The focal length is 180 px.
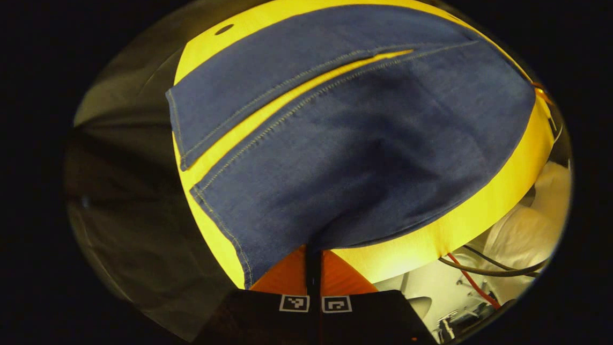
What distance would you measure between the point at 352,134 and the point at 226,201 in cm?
17.1

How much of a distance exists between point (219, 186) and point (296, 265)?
149 millimetres

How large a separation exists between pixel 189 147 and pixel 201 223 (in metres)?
0.132

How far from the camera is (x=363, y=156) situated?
0.162m

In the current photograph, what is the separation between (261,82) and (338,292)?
244 millimetres

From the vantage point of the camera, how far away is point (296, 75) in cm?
17.4

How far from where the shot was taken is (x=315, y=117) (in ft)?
0.555

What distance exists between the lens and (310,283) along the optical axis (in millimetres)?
83

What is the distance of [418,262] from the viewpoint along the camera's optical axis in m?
0.143

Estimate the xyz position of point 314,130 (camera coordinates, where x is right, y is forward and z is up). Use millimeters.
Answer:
(8, 170, 49)

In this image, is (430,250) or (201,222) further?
(201,222)

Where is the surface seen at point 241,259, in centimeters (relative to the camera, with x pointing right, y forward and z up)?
(-9.1, 19.4, -13.2)

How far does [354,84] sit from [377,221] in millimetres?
164

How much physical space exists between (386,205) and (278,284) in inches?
4.84

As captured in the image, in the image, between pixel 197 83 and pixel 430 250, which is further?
pixel 197 83

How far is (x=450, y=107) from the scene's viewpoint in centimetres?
13.0

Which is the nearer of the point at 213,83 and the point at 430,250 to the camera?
the point at 430,250

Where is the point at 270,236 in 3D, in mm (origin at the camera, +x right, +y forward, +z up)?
(-42, 179, -82)

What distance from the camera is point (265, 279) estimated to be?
0.281 feet

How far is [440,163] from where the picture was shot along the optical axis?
136 millimetres

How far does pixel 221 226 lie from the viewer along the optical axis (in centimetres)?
19.9
